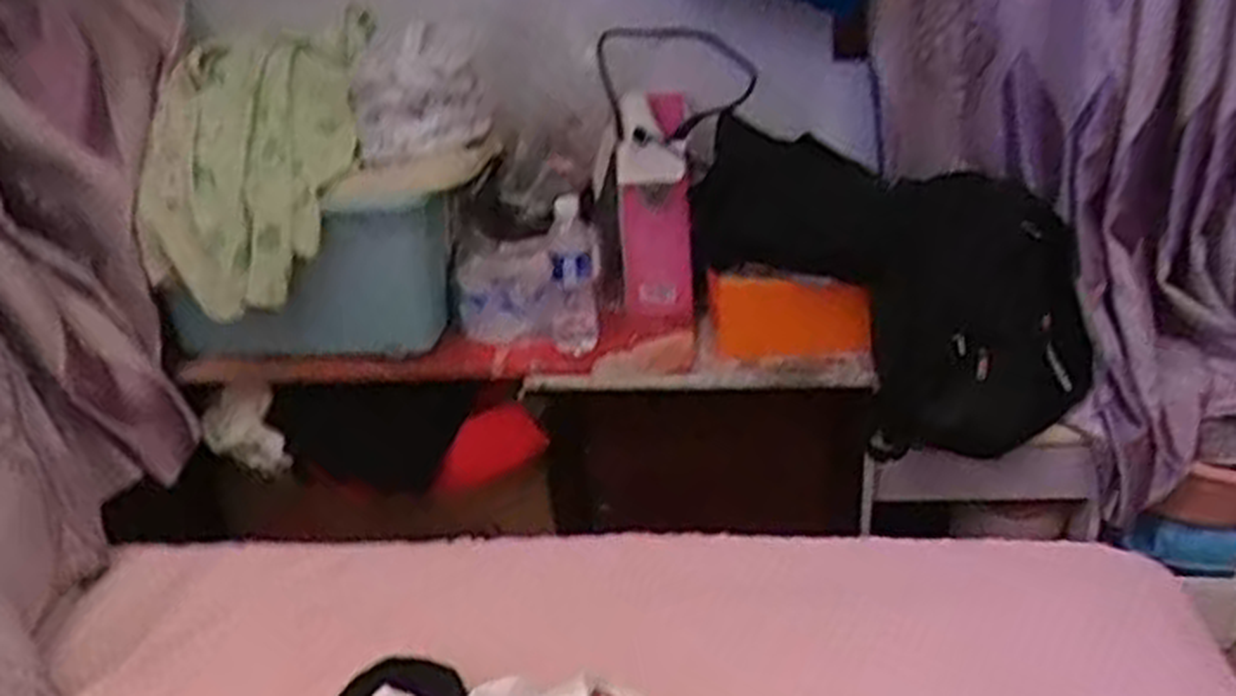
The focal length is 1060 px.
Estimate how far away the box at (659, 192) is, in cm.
161.6
